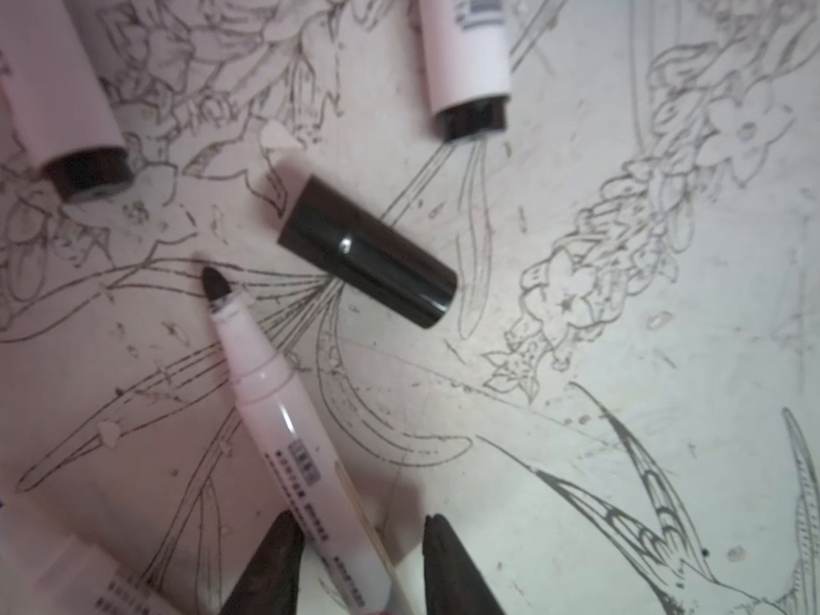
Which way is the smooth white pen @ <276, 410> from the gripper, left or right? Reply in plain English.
The smooth white pen lies to the gripper's left.

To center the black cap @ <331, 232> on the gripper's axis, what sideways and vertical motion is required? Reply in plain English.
To center the black cap @ <331, 232> on the tool axis, the gripper moves 6 mm to the left and 68 mm up.

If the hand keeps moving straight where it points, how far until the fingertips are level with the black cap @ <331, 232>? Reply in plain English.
The approach depth from the fingertips to the black cap @ <331, 232> is about 7 mm.

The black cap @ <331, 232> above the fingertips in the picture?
Yes.

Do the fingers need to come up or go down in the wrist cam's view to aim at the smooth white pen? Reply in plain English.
To point straight at the smooth white pen, the robot's hand shifts in its camera picture up.

